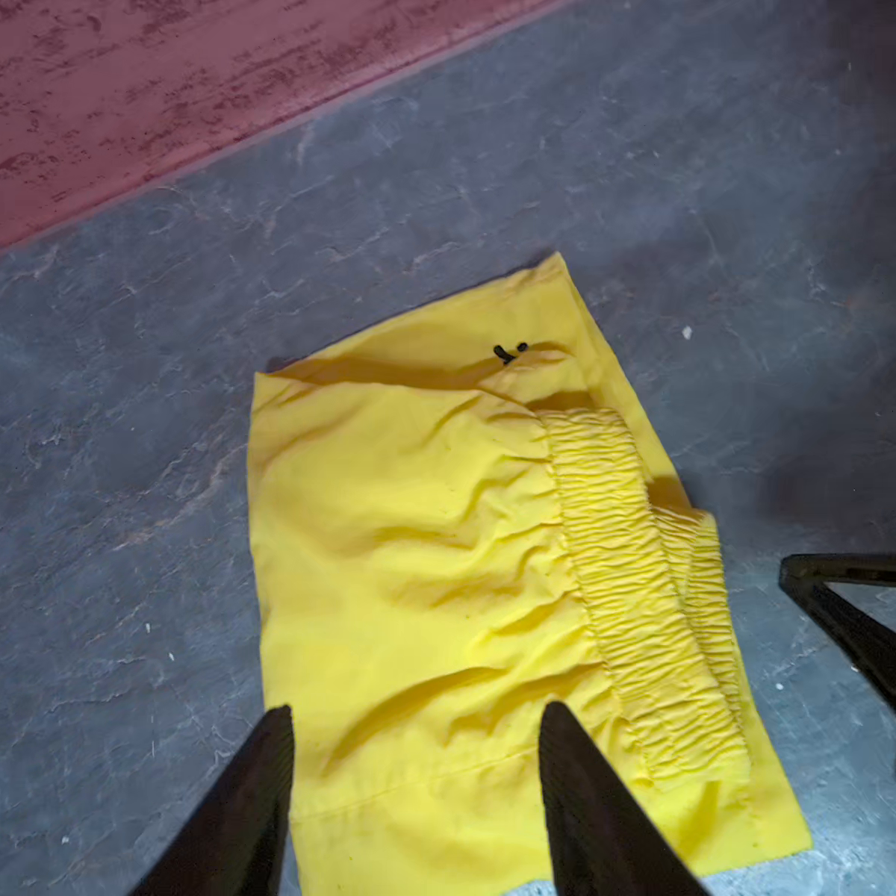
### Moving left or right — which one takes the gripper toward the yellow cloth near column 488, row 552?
right

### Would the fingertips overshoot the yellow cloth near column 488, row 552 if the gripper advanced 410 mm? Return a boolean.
true

